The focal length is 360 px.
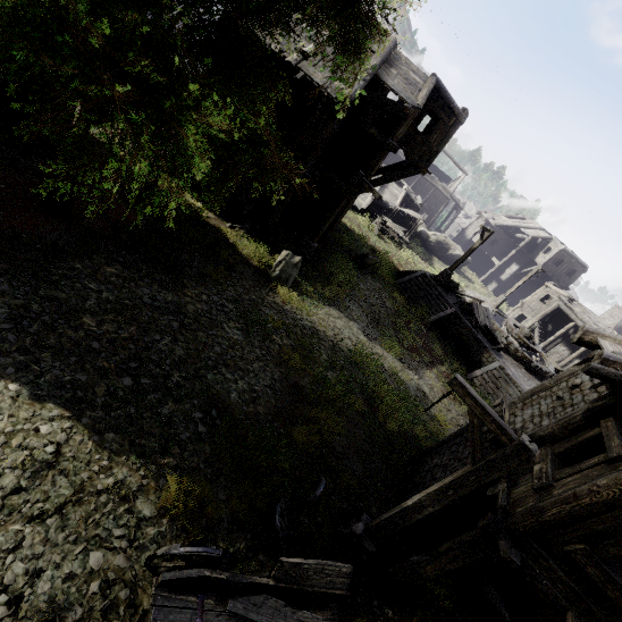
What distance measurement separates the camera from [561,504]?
5648 mm

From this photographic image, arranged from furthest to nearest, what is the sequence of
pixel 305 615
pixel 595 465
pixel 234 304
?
1. pixel 234 304
2. pixel 595 465
3. pixel 305 615

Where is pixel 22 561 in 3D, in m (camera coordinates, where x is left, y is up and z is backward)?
(3.58, -3.10, -4.30)

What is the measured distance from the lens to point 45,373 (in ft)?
20.7

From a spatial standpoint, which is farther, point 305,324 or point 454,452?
point 305,324

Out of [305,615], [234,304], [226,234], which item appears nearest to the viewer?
[305,615]

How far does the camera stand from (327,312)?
15.9m

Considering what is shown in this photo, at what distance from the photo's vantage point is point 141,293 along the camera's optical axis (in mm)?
9515

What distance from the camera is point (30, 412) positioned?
5.67 metres

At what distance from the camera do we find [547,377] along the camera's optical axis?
2461 centimetres

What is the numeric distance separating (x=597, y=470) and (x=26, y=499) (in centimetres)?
853

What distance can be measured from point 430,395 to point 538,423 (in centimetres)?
857

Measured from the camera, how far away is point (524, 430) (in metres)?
8.47

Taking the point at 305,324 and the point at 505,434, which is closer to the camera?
the point at 505,434

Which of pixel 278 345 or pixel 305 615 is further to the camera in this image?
pixel 278 345

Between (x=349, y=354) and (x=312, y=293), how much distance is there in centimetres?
362

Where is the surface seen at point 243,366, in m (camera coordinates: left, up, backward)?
(1.86, -1.52, -9.82)

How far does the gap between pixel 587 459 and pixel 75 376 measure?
31.7 ft

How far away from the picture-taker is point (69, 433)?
19.0 feet

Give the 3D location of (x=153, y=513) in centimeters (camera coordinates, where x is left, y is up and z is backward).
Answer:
(252, -324, -563)

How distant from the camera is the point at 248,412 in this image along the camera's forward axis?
8.60 metres

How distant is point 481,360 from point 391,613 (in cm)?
1767

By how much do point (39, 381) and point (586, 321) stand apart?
3967 centimetres
